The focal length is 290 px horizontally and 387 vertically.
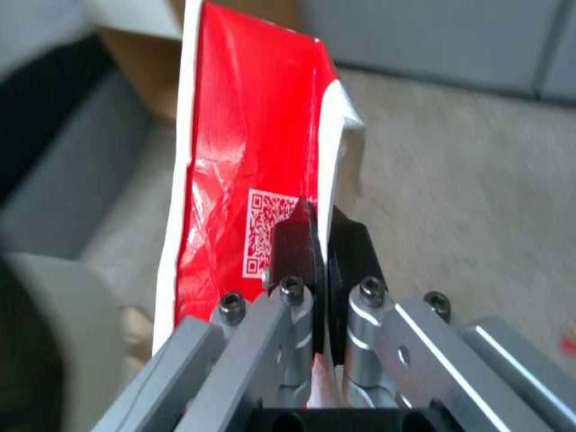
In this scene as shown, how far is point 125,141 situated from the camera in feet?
2.900

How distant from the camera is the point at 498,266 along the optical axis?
53.2 centimetres

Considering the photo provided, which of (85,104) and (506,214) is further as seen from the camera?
(85,104)

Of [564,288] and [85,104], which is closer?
[564,288]

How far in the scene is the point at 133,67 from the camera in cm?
80.2

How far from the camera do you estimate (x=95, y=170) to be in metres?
0.809

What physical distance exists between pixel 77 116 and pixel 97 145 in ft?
0.242

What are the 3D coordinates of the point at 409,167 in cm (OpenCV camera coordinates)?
(26.9, -7.8, 64.6)

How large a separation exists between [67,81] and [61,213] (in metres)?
0.250

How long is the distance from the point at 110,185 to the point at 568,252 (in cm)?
107.5

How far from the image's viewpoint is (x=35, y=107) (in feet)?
2.191

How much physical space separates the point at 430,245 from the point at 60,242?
0.893 metres

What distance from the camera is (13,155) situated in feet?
2.120

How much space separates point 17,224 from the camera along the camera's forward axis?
2.177 ft

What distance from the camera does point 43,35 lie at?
666 millimetres

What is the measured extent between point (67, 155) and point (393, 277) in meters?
0.815

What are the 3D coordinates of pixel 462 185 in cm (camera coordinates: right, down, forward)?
(36.2, -4.4, 60.2)

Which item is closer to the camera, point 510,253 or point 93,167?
point 510,253

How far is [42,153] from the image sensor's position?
0.689m

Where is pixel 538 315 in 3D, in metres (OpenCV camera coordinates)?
(0.417, 0.128, 0.478)

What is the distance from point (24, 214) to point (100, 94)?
29.7 centimetres
